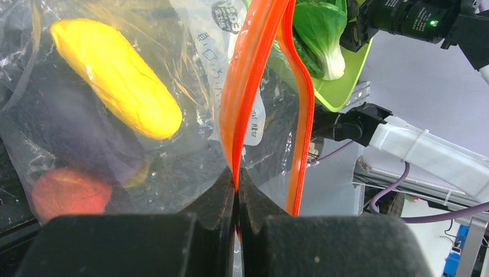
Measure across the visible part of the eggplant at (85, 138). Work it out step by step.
Real size: about 13.1 cm
Opposite edges: (29, 82), (128, 181)
Size in pixels = sqrt((128 - 29)^2 + (181 - 82)^2) = 140 px
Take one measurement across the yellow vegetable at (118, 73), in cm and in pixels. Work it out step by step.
Real size: about 4.7 cm
Opposite edges: (96, 94), (139, 55)
Size in pixels = sqrt((139 - 96)^2 + (94 - 55)^2) = 58 px
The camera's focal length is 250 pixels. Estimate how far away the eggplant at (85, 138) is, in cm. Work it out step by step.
Distance from the camera = focal length * real size / size in pixels = 250 * 13.1 / 140 = 23.4 cm
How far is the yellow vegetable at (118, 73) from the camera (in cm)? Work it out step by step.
Distance from the camera = focal length * real size / size in pixels = 250 * 4.7 / 58 = 20.3 cm
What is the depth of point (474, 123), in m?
0.599
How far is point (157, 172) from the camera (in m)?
0.348
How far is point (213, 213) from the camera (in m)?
0.078
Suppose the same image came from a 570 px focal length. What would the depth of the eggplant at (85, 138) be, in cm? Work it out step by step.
Distance from the camera = focal length * real size / size in pixels = 570 * 13.1 / 140 = 53.3 cm
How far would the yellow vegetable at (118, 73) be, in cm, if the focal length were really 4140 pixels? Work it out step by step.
Distance from the camera = focal length * real size / size in pixels = 4140 * 4.7 / 58 = 335.5 cm
